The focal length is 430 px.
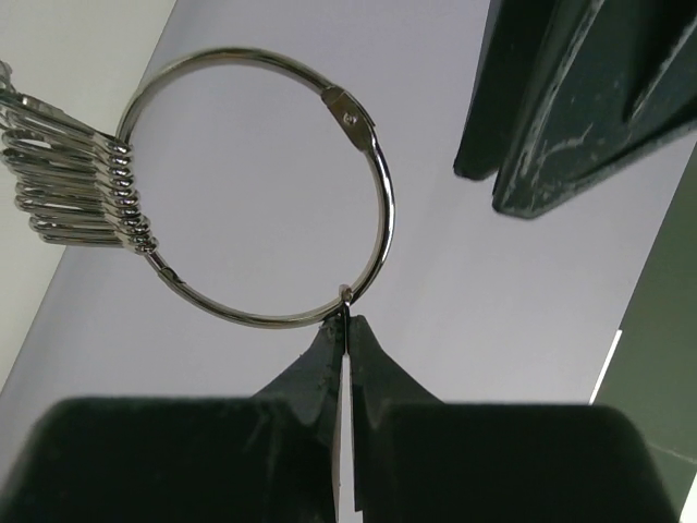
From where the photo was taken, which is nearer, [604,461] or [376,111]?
[604,461]

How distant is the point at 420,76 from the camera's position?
0.724 metres

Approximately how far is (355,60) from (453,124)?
7.88 inches

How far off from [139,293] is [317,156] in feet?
1.225

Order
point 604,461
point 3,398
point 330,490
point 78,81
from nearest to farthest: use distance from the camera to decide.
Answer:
point 604,461 < point 330,490 < point 78,81 < point 3,398

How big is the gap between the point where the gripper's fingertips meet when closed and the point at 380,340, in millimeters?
593

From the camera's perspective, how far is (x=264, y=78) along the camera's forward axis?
70.5 cm

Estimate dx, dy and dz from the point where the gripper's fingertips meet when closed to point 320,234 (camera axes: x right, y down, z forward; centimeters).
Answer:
(-4.8, -6.8, 56.9)

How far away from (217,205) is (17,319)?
0.334 m

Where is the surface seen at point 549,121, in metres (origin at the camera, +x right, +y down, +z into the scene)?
(0.050, -0.036, 0.105)

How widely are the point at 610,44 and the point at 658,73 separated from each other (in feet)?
0.048

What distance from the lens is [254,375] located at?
2.355 ft

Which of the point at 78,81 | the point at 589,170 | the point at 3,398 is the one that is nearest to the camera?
the point at 589,170

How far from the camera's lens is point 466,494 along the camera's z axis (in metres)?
0.030

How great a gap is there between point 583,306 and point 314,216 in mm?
502

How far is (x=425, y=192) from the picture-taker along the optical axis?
2.389 feet

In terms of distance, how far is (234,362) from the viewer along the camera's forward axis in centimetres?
71.4

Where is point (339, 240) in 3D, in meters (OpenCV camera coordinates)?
(-0.018, -0.041, 0.721)

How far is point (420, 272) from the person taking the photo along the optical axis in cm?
73.0

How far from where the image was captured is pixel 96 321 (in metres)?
0.693

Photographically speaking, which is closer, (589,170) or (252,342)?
(589,170)

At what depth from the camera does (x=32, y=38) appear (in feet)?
1.481

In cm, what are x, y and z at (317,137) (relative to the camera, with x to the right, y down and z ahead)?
(-5.5, -21.4, 71.4)

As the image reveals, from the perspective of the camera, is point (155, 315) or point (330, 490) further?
point (155, 315)

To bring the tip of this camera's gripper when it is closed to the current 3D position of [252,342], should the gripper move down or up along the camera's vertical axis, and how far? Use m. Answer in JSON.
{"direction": "down", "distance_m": 0.114}

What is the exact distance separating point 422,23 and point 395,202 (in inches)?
12.27

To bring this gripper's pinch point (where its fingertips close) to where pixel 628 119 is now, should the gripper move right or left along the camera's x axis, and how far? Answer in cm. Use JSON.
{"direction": "right", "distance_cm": 7.1}
